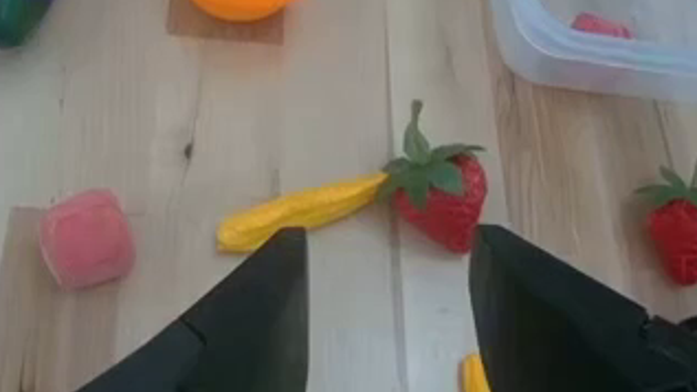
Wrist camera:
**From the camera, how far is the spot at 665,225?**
27.2 cm

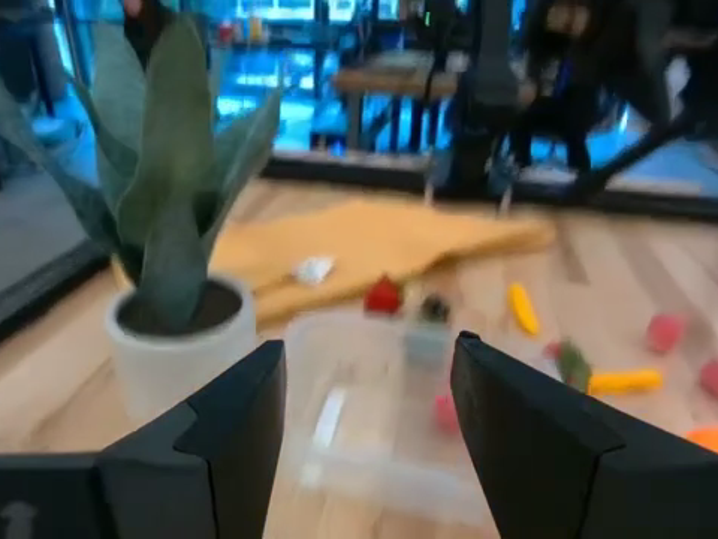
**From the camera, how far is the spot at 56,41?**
354.7 cm

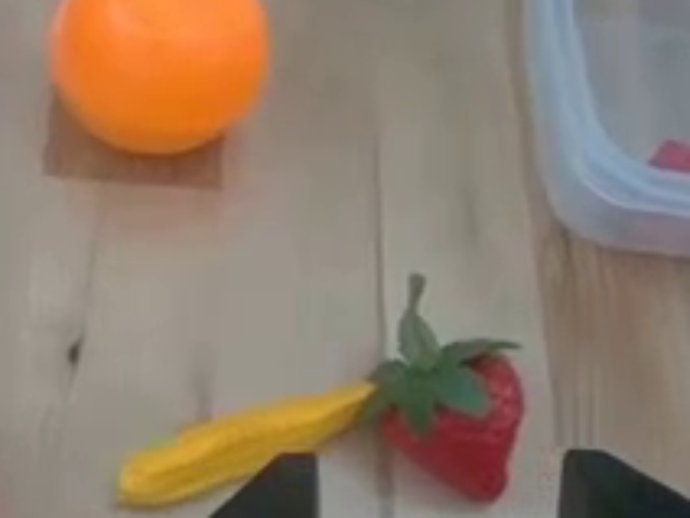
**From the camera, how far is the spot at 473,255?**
29.1 cm

